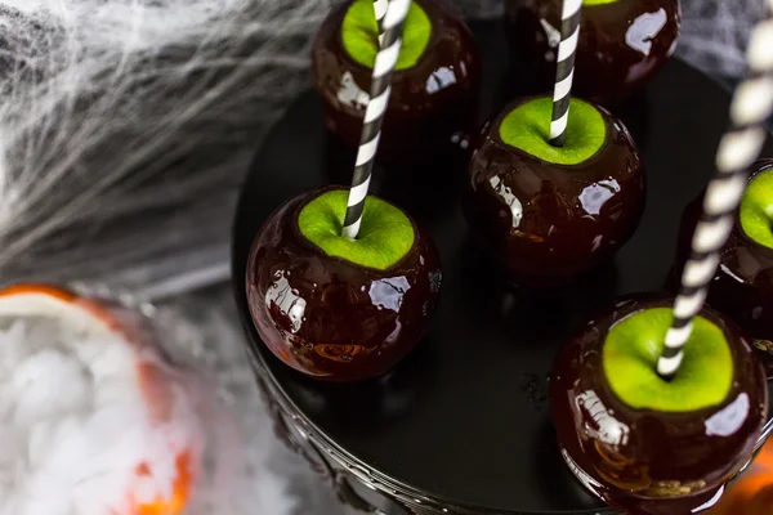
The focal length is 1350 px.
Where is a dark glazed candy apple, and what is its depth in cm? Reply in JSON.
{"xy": [342, 287], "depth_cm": 51.0}
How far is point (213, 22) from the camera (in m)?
0.660
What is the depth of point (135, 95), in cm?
67.2
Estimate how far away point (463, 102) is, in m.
0.594
